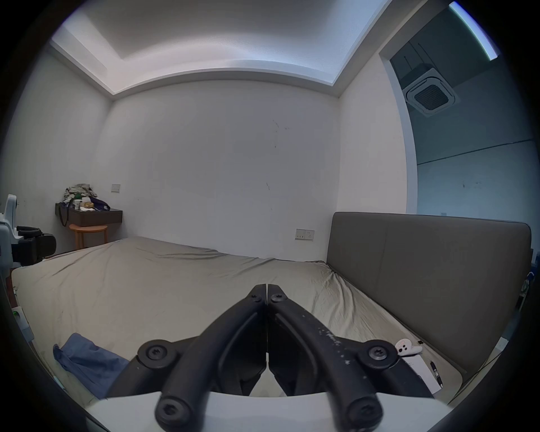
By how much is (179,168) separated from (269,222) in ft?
3.328

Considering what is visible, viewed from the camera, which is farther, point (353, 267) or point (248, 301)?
point (353, 267)

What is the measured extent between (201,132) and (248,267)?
4.362 feet

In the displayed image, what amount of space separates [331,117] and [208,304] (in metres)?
1.921

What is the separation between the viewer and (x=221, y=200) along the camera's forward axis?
4.565ft

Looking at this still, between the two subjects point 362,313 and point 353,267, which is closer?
point 362,313

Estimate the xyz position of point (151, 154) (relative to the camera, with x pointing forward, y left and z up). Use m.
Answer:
(1.313, 1.271, 0.659)

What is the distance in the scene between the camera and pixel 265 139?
1.397 m

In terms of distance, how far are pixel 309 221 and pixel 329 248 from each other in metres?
0.314

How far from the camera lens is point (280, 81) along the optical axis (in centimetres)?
135.1

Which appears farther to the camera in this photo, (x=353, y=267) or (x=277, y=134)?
(x=277, y=134)

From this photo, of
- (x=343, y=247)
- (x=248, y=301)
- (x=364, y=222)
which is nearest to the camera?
(x=248, y=301)

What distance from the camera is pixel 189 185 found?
1.364m

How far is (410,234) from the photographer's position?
53.4 cm

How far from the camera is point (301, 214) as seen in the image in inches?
56.87

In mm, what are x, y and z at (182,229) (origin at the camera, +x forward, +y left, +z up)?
(1373, 840, -122)

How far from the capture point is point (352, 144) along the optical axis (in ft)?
3.959

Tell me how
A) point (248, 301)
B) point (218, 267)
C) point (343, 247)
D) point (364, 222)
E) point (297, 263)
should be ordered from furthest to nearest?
point (297, 263)
point (343, 247)
point (218, 267)
point (364, 222)
point (248, 301)

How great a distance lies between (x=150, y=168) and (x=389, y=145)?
2.079m

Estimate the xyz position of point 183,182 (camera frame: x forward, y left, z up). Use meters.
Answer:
(1.357, 0.829, 0.325)

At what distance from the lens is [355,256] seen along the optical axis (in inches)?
37.77

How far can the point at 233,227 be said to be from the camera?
4.619 feet

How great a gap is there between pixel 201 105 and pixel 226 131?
0.473 m
